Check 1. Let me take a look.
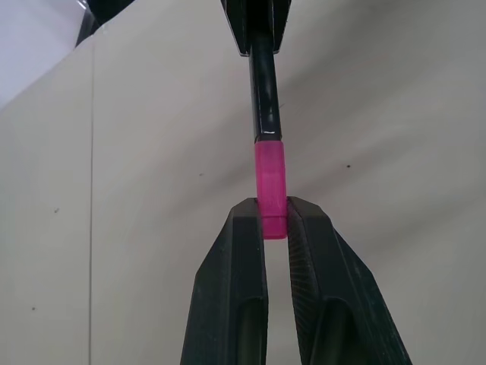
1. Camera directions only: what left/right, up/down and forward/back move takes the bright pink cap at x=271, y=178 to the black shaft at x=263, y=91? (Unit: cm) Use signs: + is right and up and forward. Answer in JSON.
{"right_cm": -0.2, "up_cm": 3.2, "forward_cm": 1.1}
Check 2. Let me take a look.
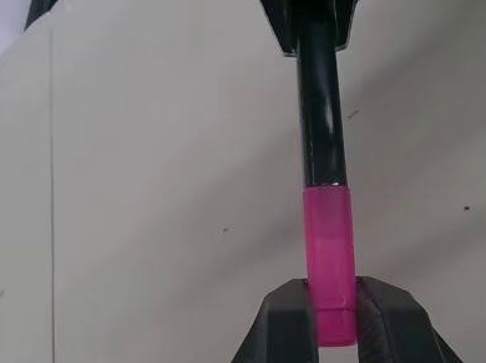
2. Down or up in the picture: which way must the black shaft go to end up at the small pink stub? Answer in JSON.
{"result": "down"}
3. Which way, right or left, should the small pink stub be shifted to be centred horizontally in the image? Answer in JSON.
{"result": "left"}
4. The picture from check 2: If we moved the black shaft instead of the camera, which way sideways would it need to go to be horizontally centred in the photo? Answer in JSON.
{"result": "left"}
